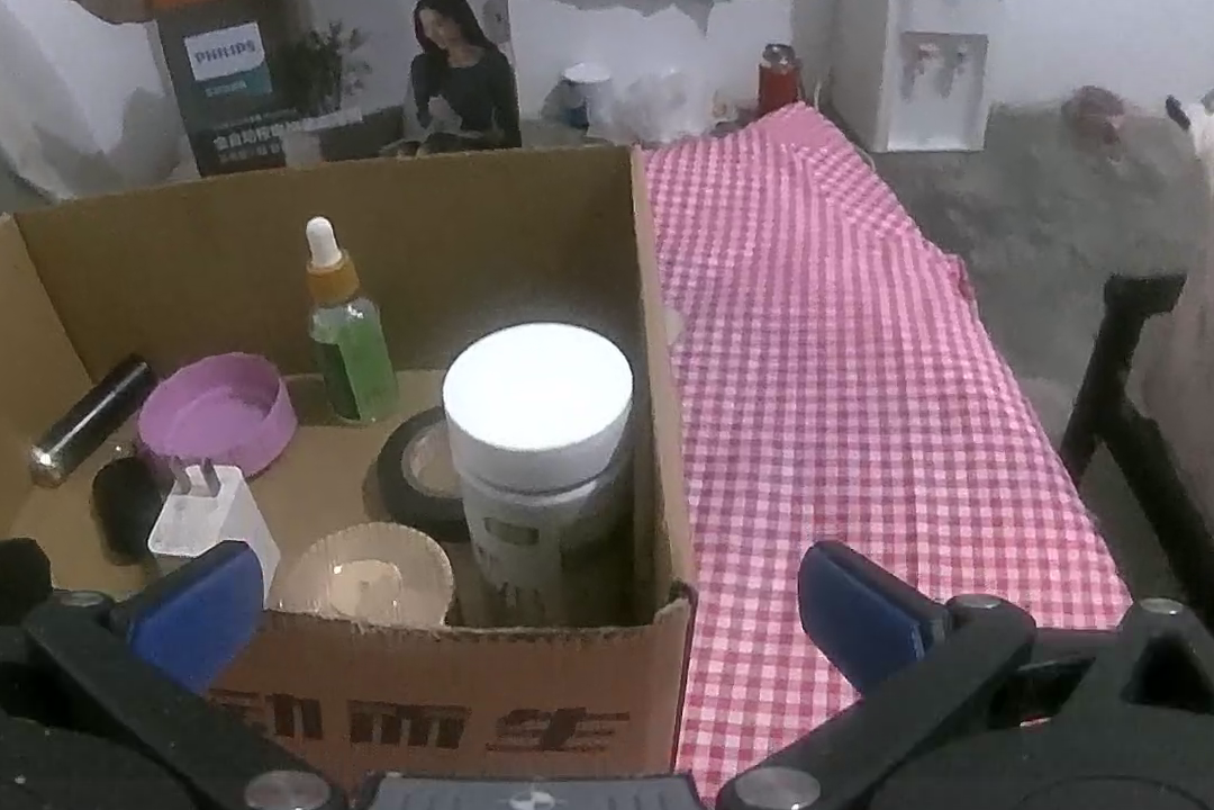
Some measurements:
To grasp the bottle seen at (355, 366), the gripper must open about 1.1 inches.
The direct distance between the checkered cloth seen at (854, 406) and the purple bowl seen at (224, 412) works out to 11.0 inches.
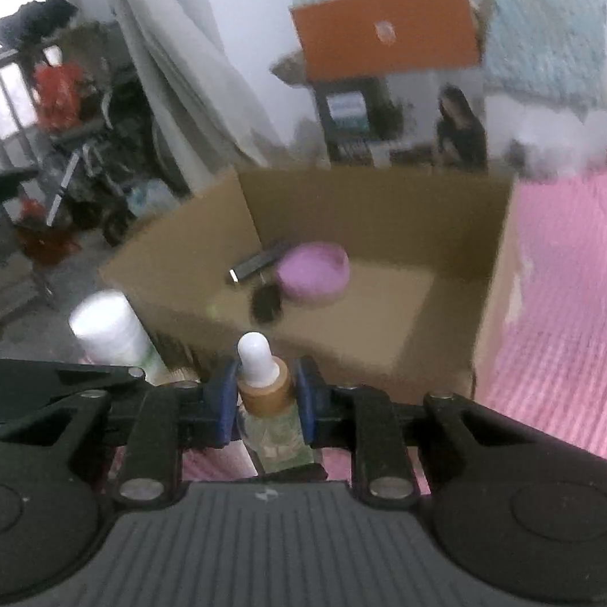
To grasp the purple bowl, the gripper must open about 3.0 inches.
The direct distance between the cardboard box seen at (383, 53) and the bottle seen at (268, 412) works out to 38.2 inches.
